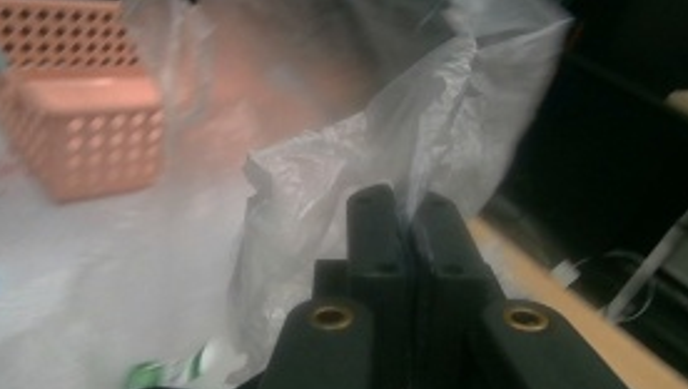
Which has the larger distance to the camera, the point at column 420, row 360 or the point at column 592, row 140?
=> point at column 592, row 140
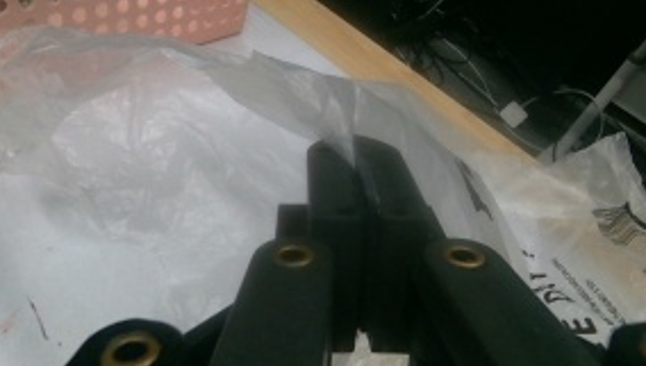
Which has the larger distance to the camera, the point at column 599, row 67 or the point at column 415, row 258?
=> point at column 599, row 67
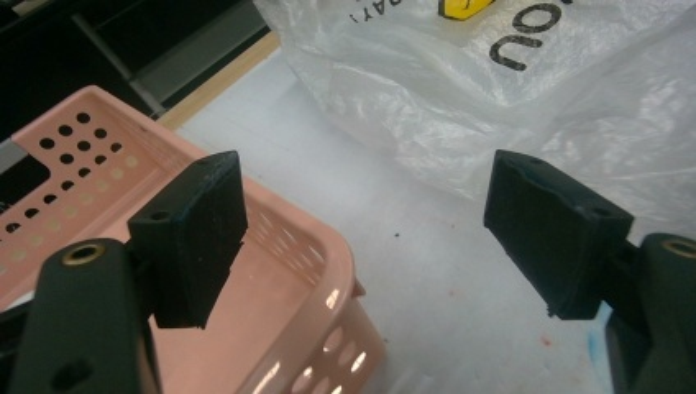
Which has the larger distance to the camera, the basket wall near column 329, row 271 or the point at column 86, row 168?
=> point at column 86, row 168
